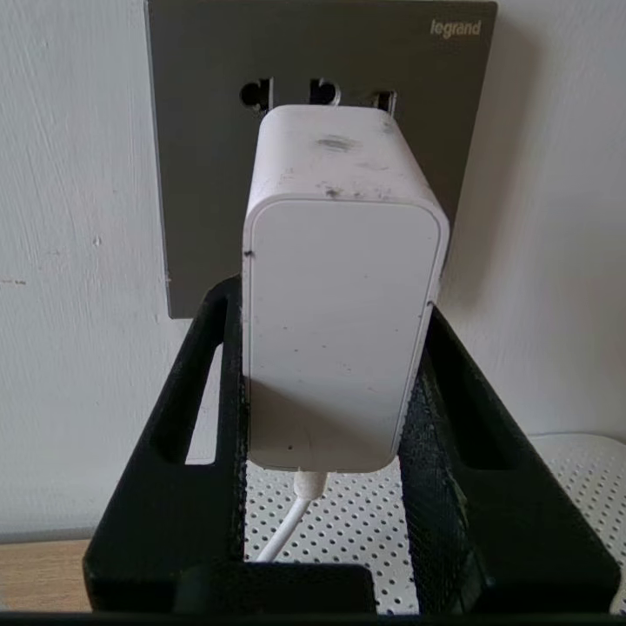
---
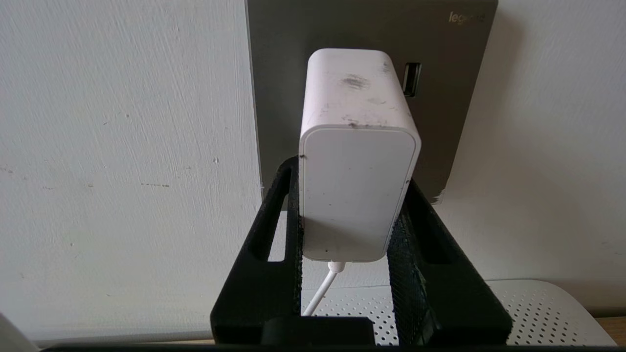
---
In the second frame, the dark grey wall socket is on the right.
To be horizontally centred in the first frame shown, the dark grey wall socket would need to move right.
